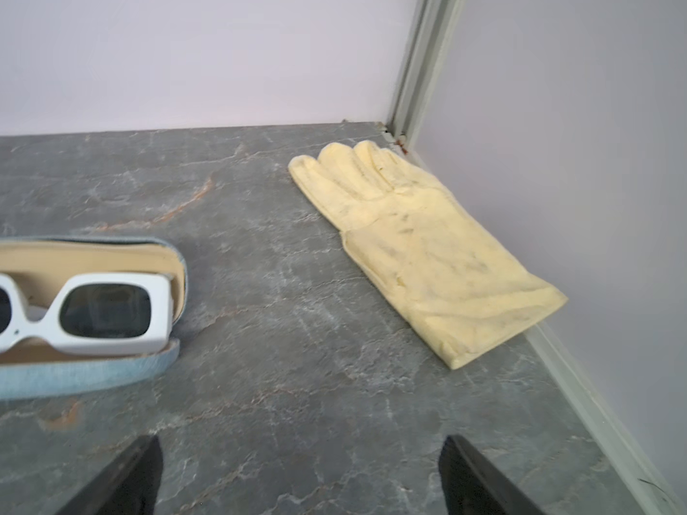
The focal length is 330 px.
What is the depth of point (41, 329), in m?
0.18
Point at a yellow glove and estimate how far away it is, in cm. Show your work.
Position in the image: (428, 244)
Edges: (327, 145), (512, 337)
Apparent span = sqrt((512 - 327)^2 + (337 - 145)^2) = 267 px
Actual span ≈ 25.0 cm
Depth = focal length * actual span / apparent span = 330 * 25.0 / 267 = 30.9 cm
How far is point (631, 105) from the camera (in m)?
0.22
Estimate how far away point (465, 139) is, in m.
0.37
